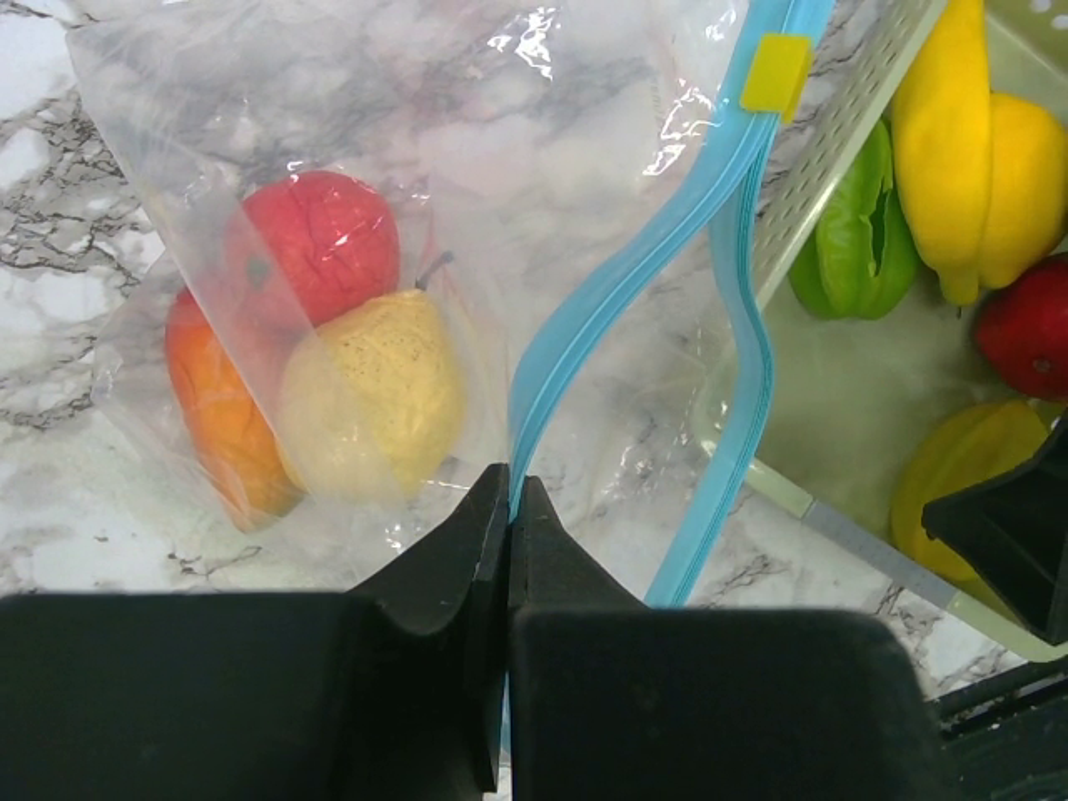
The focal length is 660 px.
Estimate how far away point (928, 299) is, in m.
0.347
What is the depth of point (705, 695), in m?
0.030
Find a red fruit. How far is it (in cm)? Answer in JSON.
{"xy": [1022, 326], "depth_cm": 31.0}
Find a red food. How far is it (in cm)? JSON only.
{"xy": [327, 229], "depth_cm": 24.3}
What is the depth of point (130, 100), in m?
0.297
